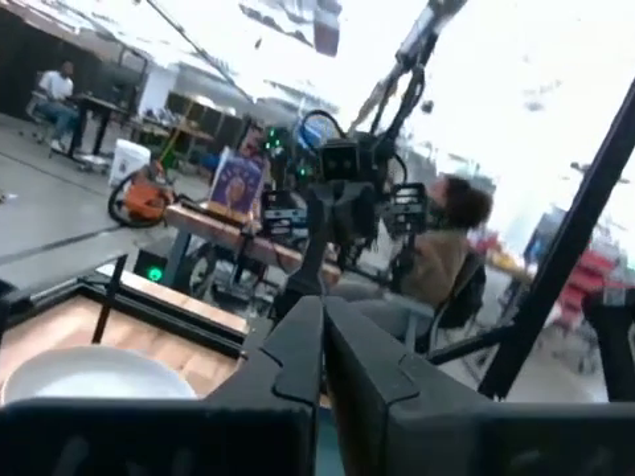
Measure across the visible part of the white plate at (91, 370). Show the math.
Actual size: about 16.2 cm
Edge pixels: (10, 375), (173, 371)
Size in pixels = sqrt((173 - 10)^2 + (375 - 371)^2) = 163 px
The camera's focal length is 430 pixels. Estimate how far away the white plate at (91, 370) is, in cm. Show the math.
Depth = focal length * actual size / size in pixels = 430 * 16.2 / 163 = 42.7 cm
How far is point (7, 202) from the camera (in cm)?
338.2
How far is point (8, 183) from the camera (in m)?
3.81
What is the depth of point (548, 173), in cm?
412.3
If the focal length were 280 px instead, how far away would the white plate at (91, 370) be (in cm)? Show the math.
Depth = focal length * actual size / size in pixels = 280 * 16.2 / 163 = 27.8 cm
